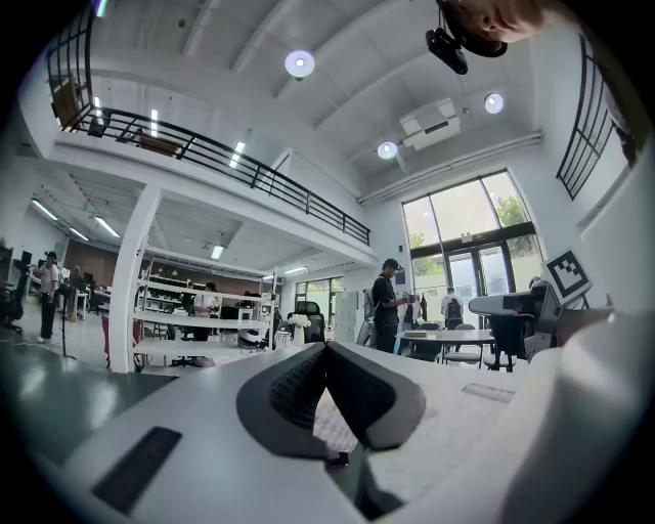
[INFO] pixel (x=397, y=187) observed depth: 4.4 m
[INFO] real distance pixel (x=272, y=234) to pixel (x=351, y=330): 3.3 m
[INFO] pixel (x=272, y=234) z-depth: 3.3 m
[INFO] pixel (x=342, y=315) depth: 4.5 m
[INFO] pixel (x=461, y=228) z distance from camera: 3.4 m
